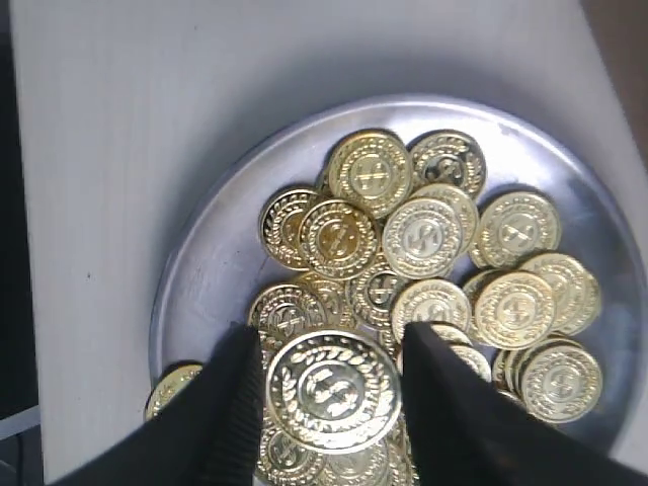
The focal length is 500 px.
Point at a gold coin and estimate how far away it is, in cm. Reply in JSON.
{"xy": [370, 166], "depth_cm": 19.7}
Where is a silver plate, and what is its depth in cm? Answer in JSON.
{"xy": [219, 267], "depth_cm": 20.2}
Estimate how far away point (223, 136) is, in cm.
19.9
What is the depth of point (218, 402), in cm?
8.3
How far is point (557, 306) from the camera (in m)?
0.211
